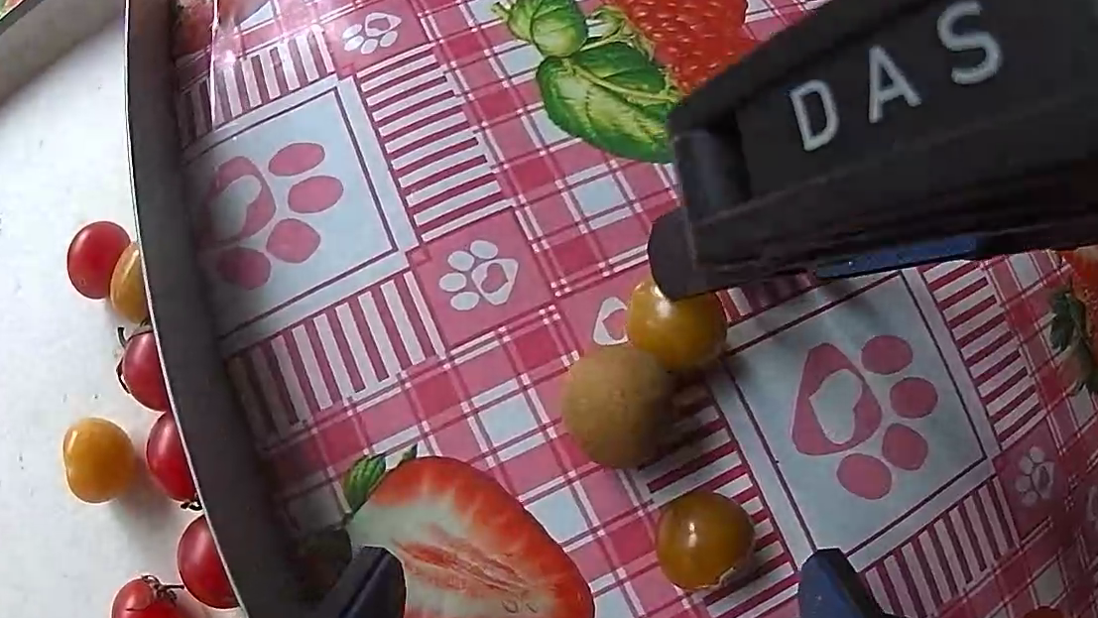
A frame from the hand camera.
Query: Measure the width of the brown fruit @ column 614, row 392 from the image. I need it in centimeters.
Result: Somewhere near 2.3 centimeters.
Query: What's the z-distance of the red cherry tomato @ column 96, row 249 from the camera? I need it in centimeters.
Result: Close to 11.9 centimeters.
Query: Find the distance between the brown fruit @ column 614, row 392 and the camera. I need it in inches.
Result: About 5.0 inches from the camera.
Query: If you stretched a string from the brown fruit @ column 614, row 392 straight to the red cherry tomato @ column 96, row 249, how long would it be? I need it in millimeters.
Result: The distance is about 143 millimeters.
